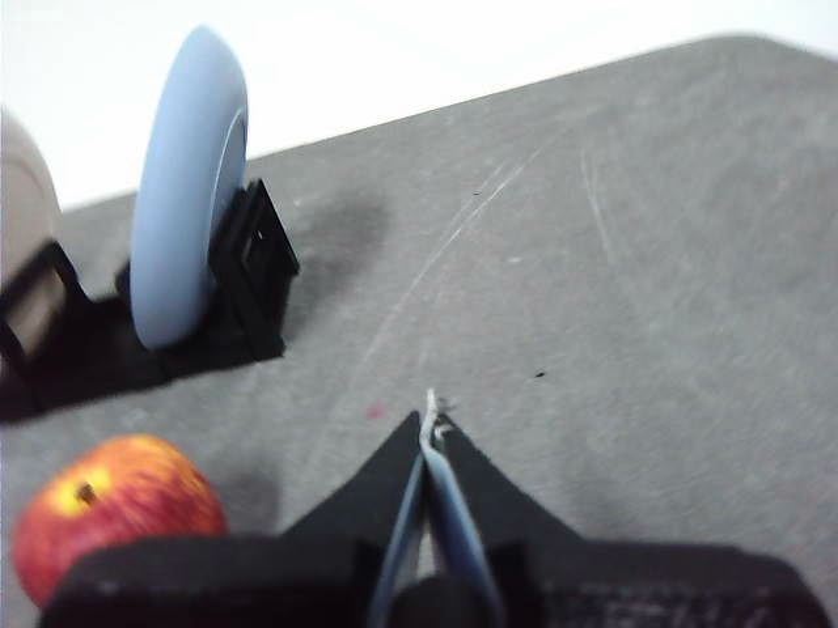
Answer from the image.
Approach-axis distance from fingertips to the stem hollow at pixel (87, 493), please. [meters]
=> 0.073
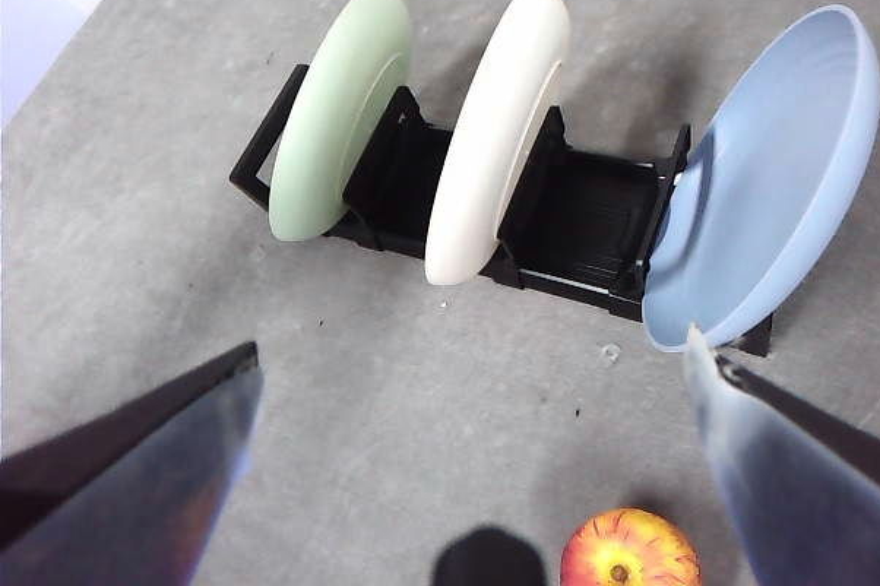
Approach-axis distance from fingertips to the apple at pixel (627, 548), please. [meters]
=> 0.132
